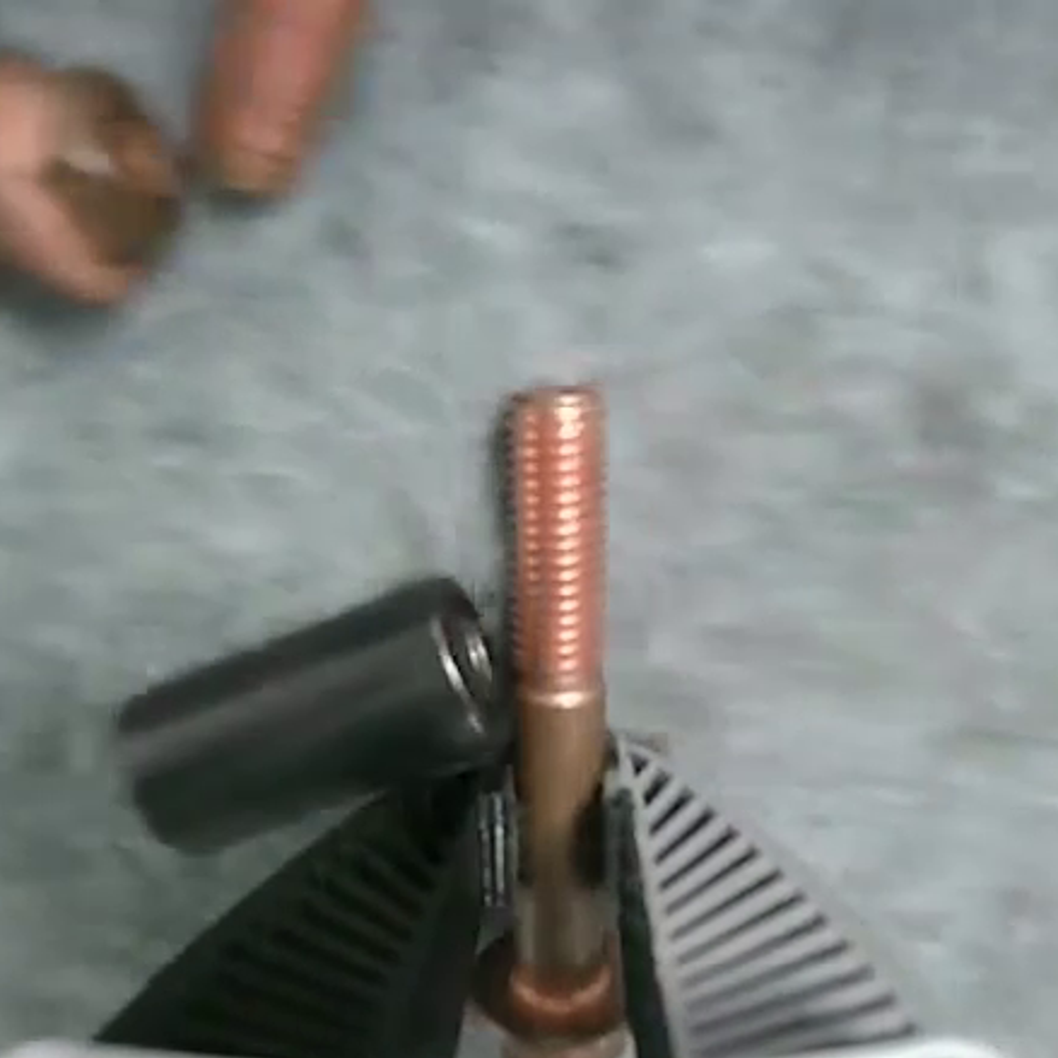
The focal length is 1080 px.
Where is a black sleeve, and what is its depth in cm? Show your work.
Position in the image: (309, 714)
Edges: (137, 776), (496, 656)
Span in the image = sqrt((496 - 137)**2 + (776 - 656)**2) = 379 px
Actual span ~ 4.1 cm
Distance = focal length * actual span / span in the image = 1080 * 4.1 / 379 = 11.7 cm
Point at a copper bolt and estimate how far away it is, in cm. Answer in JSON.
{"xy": [553, 606], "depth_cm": 10.9}
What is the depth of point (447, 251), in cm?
9.8
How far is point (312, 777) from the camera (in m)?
0.116
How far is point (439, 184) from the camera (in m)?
0.096
